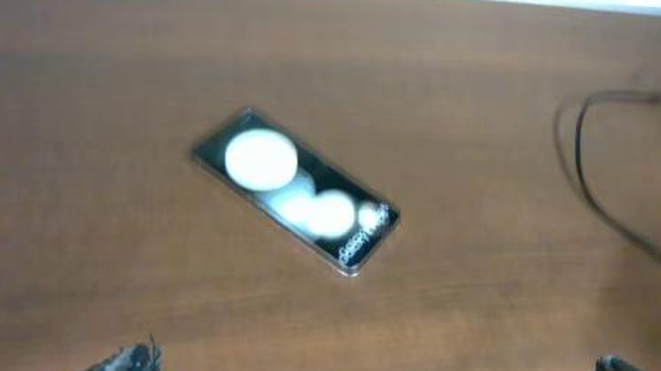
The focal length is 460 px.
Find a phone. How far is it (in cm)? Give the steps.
Location: (340, 217)
Edges: (221, 127), (378, 246)
Span in the image = sqrt((378 - 221)^2 + (246 - 127)^2) = 197 px
Real span: about 16.6 cm
Depth = focal length * real span / span in the image = 460 * 16.6 / 197 = 38.8 cm
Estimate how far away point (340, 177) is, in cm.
38.0
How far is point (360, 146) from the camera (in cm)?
40.7
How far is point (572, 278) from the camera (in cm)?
37.3
